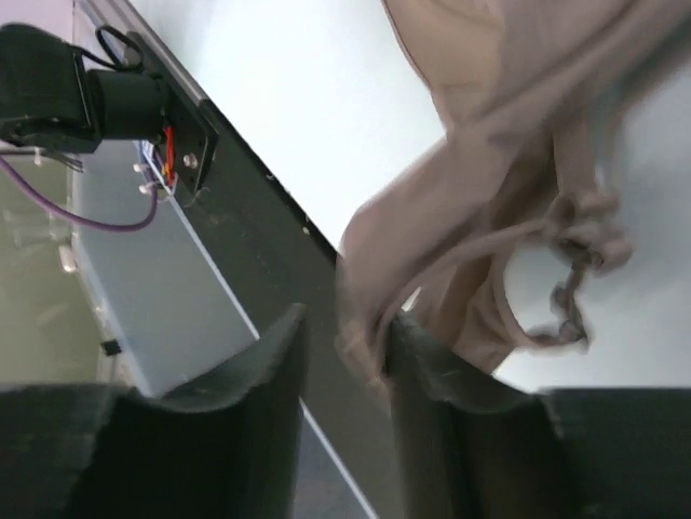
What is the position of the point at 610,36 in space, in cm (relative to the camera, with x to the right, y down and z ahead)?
(9.0, -7.4, 13.9)

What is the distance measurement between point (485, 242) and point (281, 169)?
0.695ft

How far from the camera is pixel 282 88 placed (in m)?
0.300

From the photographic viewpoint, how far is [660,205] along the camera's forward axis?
0.515 feet

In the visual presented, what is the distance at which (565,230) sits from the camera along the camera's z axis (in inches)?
5.83

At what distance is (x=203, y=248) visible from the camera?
1.393 feet

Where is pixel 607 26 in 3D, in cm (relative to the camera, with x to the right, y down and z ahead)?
(8.9, -7.7, 13.9)

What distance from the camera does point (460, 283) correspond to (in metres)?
0.164

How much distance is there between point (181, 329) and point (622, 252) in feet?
1.552

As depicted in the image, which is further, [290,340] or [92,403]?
[290,340]

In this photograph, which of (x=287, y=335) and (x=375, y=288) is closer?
(x=287, y=335)

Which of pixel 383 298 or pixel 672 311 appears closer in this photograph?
pixel 383 298

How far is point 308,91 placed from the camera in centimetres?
28.2

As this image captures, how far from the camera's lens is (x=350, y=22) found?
246 mm

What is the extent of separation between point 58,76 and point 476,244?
362 mm

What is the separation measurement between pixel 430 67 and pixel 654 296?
0.137 meters

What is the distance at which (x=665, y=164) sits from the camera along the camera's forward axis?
0.154m
